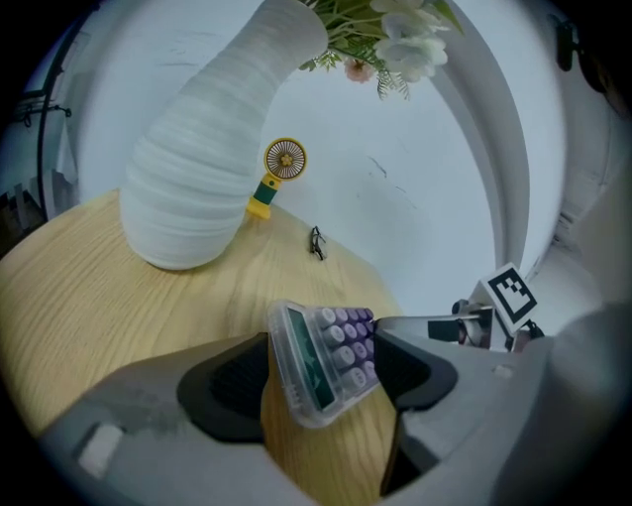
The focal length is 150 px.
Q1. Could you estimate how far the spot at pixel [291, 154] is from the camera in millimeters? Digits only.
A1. 233

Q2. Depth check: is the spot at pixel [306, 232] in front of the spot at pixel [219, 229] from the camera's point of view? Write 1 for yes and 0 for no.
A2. 0

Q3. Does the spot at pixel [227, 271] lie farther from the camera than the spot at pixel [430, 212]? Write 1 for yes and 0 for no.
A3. 0

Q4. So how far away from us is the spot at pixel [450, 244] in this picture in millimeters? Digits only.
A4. 526

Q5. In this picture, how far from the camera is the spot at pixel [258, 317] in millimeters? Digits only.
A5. 116

